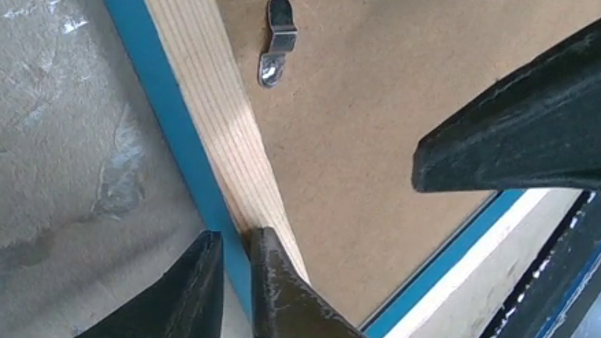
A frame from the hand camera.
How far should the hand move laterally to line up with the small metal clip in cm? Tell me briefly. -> Best guess: 1.1 cm to the right.
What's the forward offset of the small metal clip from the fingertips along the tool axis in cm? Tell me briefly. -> Roughly 3.4 cm.
